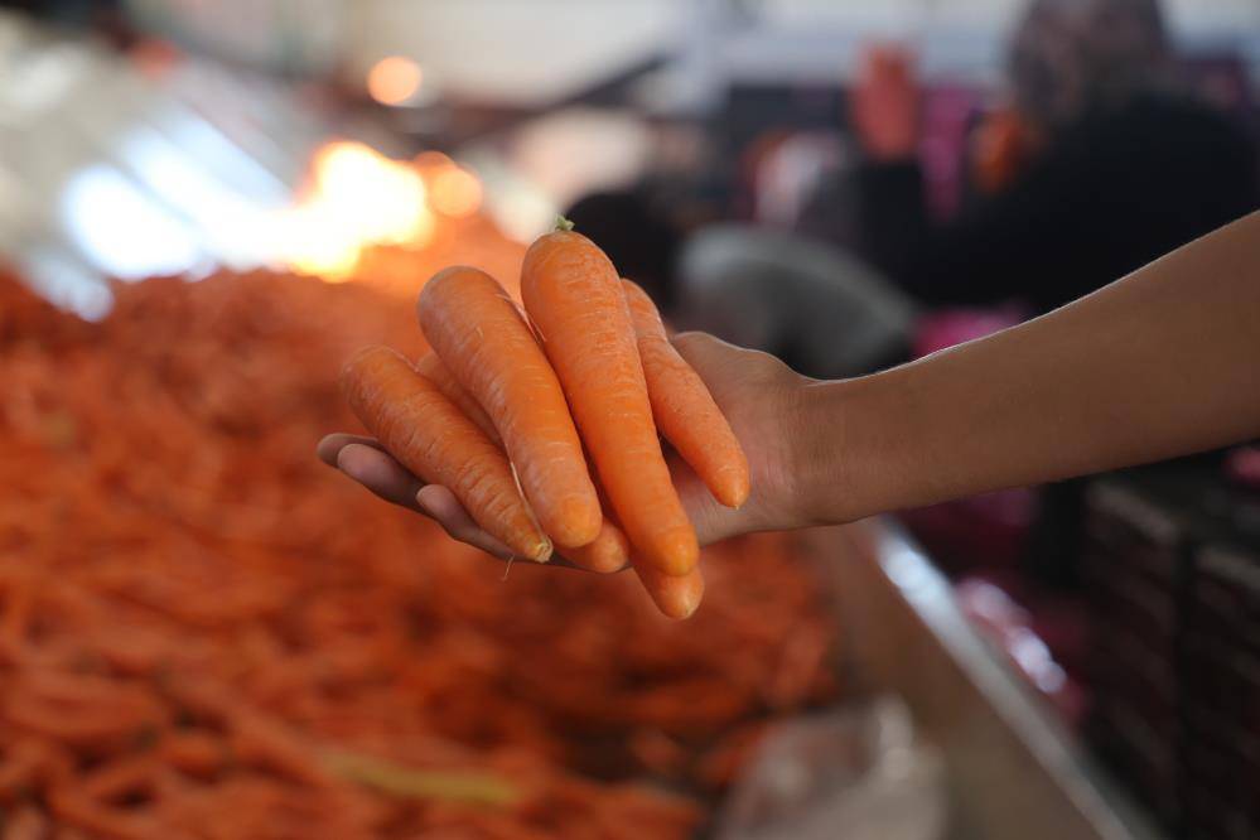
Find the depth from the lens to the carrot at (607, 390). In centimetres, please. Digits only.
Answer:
58.8
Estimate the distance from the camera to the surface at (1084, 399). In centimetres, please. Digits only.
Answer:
55.2
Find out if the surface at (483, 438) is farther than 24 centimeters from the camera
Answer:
Yep
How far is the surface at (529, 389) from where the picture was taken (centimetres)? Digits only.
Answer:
58.0
